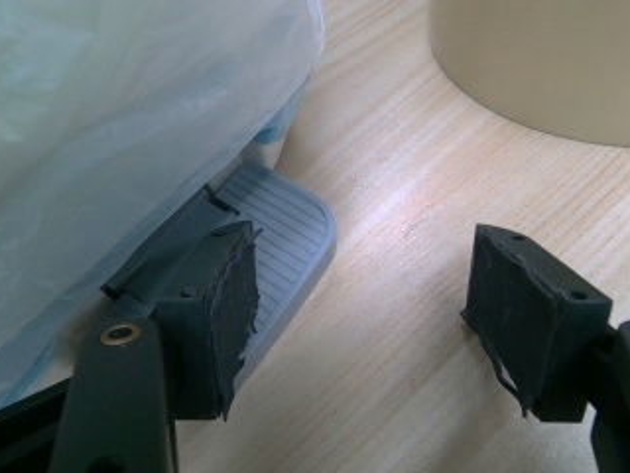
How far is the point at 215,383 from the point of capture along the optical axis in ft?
0.23

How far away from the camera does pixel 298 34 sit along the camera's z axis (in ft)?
0.30

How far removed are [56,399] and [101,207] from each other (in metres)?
0.03

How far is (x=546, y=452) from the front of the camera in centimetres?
8.9

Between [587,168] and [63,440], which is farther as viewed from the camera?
[587,168]

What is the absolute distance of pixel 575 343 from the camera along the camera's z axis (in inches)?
2.51

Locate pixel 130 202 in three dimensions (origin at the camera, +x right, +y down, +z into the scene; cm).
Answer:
(-3.3, -0.6, 7.7)

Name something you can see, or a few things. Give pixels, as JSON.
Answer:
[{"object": "white bag", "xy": [60, 109]}]

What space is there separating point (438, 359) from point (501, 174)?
0.200 ft

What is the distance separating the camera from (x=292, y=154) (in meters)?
0.15

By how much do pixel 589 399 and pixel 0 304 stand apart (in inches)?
3.71

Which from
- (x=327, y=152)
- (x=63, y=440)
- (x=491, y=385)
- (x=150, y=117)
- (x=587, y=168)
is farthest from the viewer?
(x=327, y=152)

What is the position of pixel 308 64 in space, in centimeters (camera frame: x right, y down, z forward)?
(-0.2, -4.0, 9.9)

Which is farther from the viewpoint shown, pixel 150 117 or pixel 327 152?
pixel 327 152

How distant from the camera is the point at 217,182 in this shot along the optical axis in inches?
4.80

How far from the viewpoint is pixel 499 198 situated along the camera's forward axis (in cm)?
12.4

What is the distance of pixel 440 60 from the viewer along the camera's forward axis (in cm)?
15.9

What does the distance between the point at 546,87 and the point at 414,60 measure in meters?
0.05
